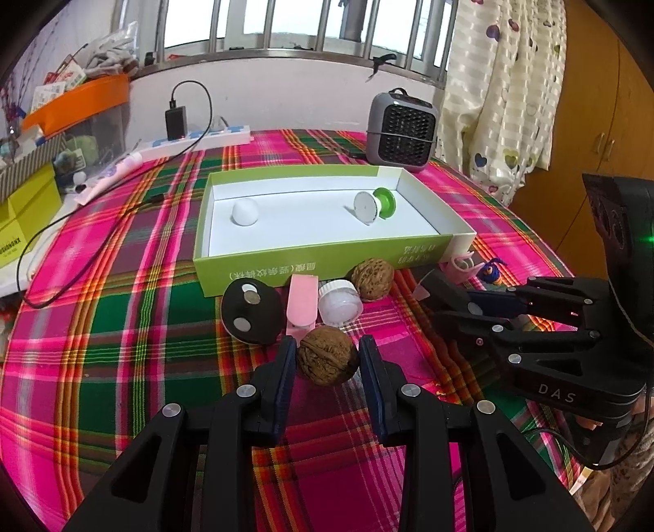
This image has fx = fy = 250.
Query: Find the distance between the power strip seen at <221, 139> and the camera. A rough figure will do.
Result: roughly 394mm
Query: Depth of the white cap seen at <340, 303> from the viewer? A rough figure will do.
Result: roughly 150mm
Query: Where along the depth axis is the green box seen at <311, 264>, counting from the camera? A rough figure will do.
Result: roughly 171mm
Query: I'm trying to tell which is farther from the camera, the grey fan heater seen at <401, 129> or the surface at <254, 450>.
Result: the grey fan heater seen at <401, 129>
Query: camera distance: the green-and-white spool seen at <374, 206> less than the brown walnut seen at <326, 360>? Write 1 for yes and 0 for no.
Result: 0
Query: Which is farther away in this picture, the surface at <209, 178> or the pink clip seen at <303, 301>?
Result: the surface at <209, 178>
